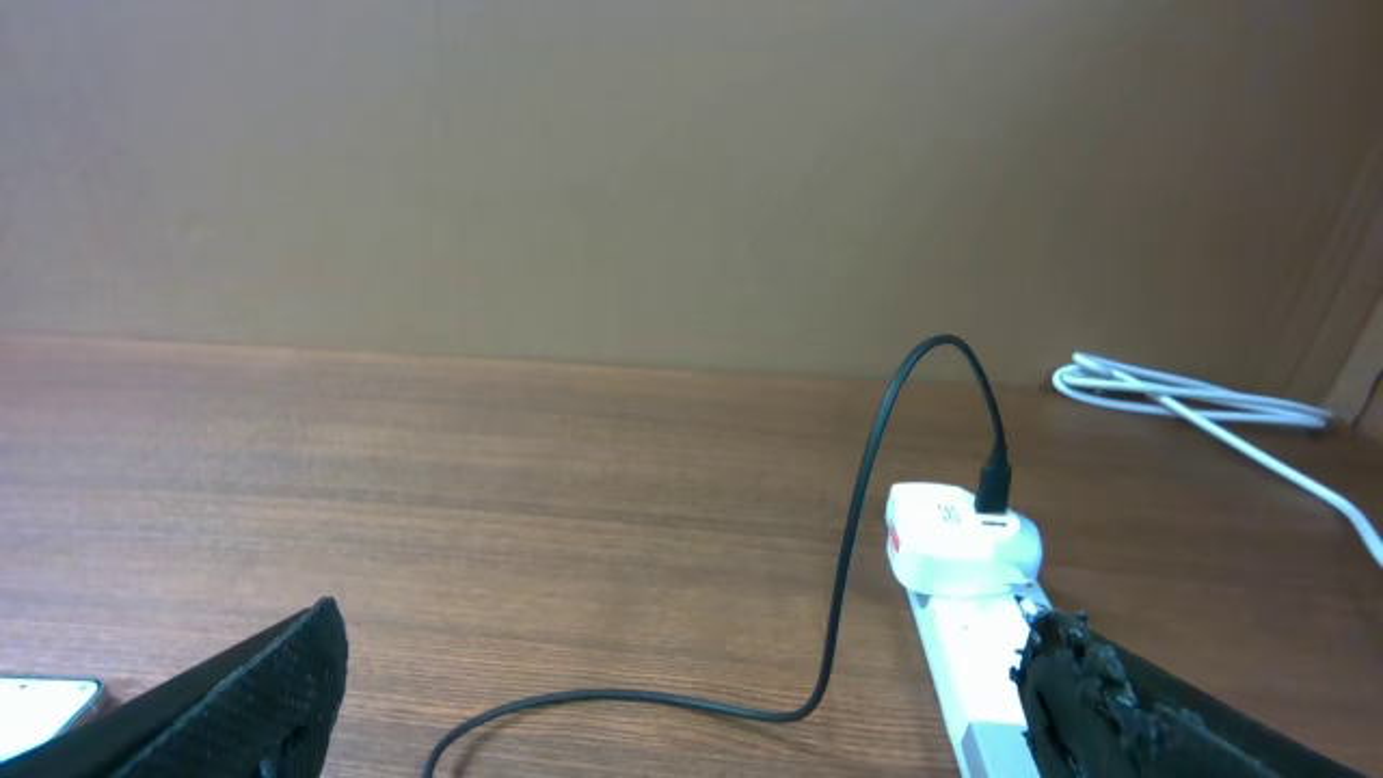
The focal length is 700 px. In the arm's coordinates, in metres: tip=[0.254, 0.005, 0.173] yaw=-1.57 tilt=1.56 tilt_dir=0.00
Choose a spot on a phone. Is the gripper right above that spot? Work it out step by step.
Phone: pixel (46, 703)
Going straight down, the gripper lands: below the picture
Error right in the picture ≈ -0.258 m
Error up in the picture ≈ 0.131 m
Picture right, in the arm's axes = (cos(yaw), sin(yaw)) = (cos(-1.57), sin(-1.57)) = (0.001, -1.000)
Picture up, in the arm's axes = (-sin(yaw), cos(yaw)) = (1.000, 0.001)
Move = error right · picture right + error up · picture up = -0.258 · (0.001, -1.000) + 0.131 · (1.000, 0.001) = (0.131, 0.258) m
New position = tip + move = (0.254, 0.005) + (0.131, 0.258) = (0.385, 0.263) m
Distance to move = √(0.131² + 0.258²) = 0.289 m
Lined up (within 0.02 m)? 0.289 ≥ 0.02, so no
